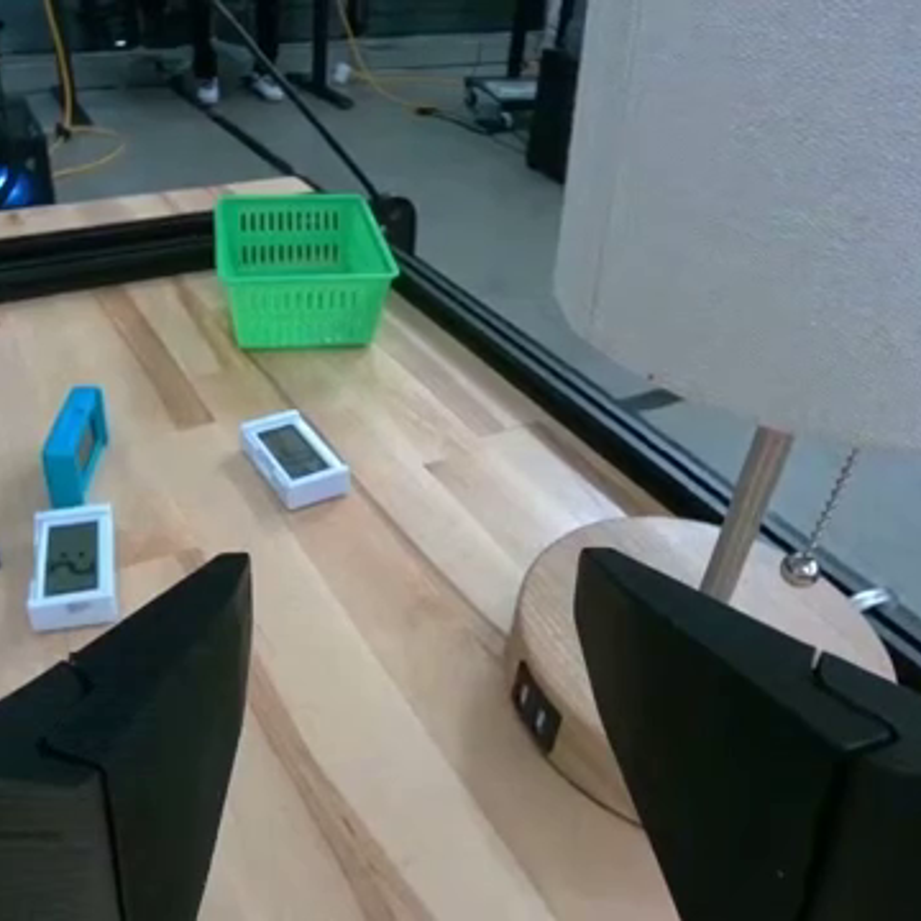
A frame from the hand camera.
If you use the dark display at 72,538 as a reference, is the green basket at 328,305 on the left or the right in the photo?
Answer: right
Which way does the green basket at 328,305 need to move relative to the camera to reach the white block at 85,605, farther or closer?
Answer: closer
Imagine someone sliding the white block at 85,605 over to the green basket at 328,305. Right or left, in the image?
Answer: right
Across the image, toward the green basket at 328,305, which way does the blue charger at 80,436 need to go? Left or right?
Answer: right
With the gripper fingers opening to 20 millimeters, is the white block at 85,605 too wide to fit between them?
Answer: yes
On the screen, which way vertically is the dark display from the green basket at 328,305? Up or down?
Answer: down
